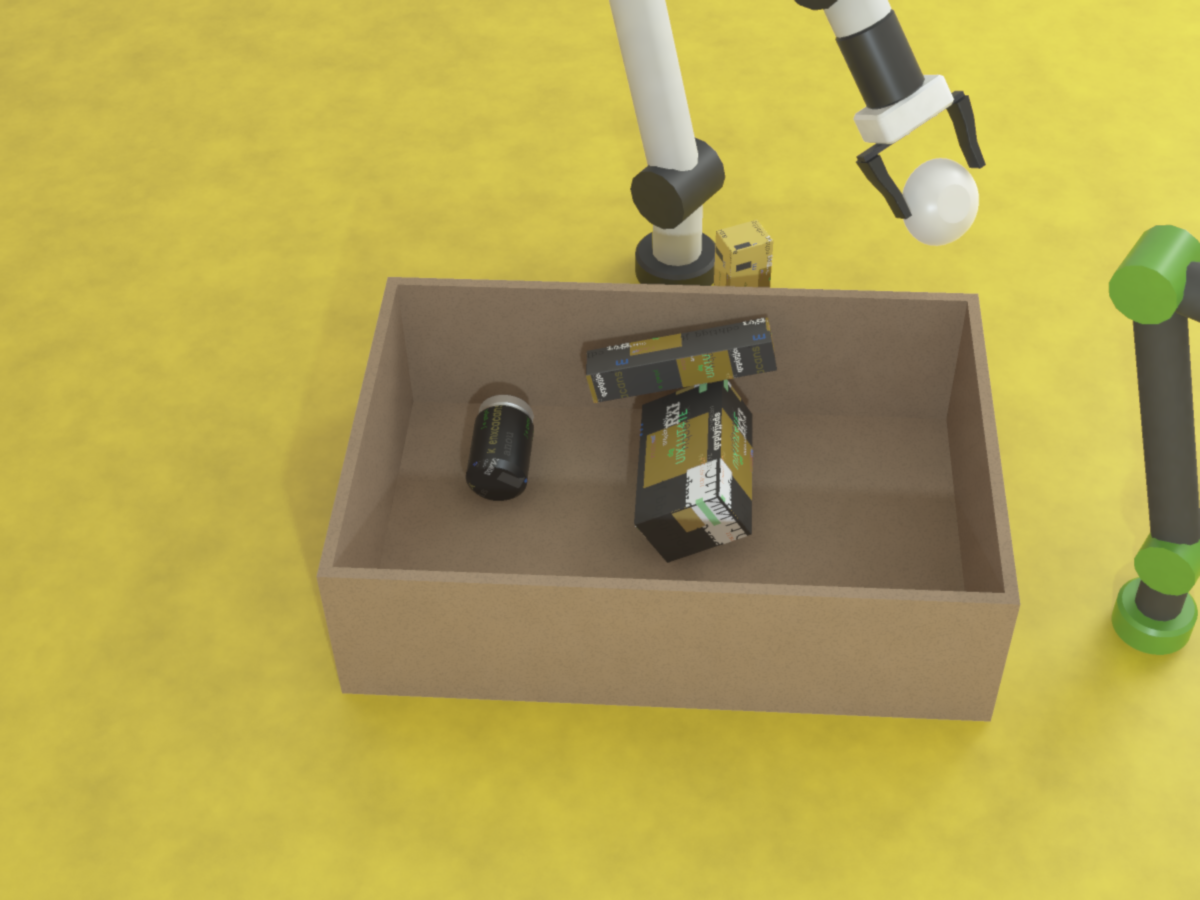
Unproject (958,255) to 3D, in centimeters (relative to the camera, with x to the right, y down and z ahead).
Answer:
(42.6, -23.1, 200.4)

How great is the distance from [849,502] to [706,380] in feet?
0.638

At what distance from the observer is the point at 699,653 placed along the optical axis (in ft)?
4.915

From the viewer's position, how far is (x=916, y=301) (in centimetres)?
169.5

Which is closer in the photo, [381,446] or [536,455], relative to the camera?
[381,446]

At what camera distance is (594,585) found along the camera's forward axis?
1444 mm

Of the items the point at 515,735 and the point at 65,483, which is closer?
the point at 515,735

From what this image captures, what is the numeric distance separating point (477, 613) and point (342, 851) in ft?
0.773

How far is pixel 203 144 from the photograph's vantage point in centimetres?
218.9

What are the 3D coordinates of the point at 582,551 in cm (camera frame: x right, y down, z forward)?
(-1.8, 10.2, 169.0)

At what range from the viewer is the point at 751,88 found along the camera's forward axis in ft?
7.392

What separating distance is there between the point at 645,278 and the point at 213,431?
20.49 inches

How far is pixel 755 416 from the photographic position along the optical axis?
1818 mm

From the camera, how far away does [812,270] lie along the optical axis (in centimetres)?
199.0

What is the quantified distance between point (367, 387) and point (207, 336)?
39.0cm

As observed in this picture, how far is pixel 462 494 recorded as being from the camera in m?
1.747

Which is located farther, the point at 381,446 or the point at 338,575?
the point at 381,446
